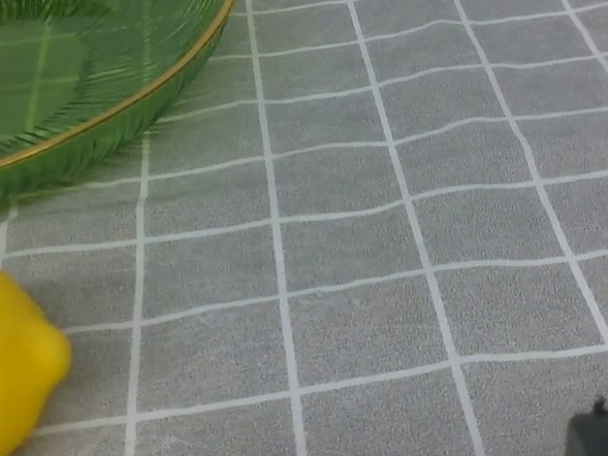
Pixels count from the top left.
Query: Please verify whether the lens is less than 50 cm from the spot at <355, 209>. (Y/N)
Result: Y
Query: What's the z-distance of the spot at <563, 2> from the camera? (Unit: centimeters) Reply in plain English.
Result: From the lens, the spot at <563, 2> is about 43.8 cm away.
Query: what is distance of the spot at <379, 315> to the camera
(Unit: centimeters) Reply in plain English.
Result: From the viewpoint of this photo, the spot at <379, 315> is 29.3 cm away.
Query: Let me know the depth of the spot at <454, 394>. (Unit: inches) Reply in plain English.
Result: The range from the camera to the spot at <454, 394> is 10.5 in.
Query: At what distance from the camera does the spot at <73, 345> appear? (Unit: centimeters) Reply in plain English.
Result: The camera sees the spot at <73, 345> at a depth of 29.9 cm.
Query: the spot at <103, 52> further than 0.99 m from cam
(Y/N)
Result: N
